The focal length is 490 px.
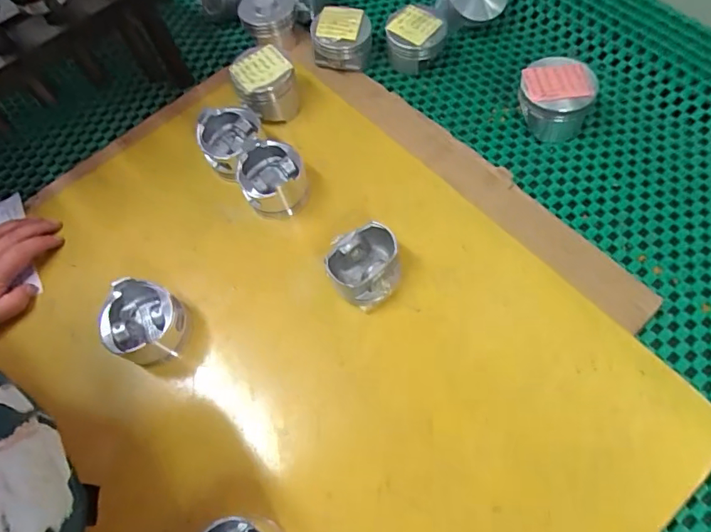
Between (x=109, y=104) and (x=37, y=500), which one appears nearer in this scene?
(x=37, y=500)

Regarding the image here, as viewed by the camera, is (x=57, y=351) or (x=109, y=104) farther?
(x=109, y=104)

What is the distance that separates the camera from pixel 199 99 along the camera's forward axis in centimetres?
62.7

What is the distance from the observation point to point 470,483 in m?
0.420

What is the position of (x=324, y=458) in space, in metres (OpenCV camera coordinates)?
(-0.028, 0.173, 0.443)

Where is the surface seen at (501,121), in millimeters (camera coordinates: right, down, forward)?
(170, -169, 569)

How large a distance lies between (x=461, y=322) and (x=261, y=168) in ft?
0.900

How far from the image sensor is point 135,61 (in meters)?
0.630

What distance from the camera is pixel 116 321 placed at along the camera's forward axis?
473mm

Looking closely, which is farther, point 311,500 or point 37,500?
point 311,500

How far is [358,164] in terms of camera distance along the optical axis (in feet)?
1.778

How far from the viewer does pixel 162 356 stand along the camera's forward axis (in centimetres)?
47.6

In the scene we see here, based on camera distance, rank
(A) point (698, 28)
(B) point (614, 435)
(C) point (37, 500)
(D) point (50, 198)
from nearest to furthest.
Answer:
(C) point (37, 500) < (B) point (614, 435) < (A) point (698, 28) < (D) point (50, 198)

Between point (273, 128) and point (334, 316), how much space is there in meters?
0.249

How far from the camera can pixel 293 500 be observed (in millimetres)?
427

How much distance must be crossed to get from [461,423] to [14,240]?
50.1cm

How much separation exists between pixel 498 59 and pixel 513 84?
4.5 centimetres

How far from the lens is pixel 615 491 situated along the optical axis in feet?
1.291

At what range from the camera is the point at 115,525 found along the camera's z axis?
0.423 m

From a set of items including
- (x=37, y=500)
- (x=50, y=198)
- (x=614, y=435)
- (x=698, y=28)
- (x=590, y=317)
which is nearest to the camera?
(x=37, y=500)

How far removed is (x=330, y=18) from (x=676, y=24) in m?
0.378

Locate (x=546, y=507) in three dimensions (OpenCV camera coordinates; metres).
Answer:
(0.157, 0.198, 0.401)

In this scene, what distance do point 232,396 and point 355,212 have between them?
22.2 cm
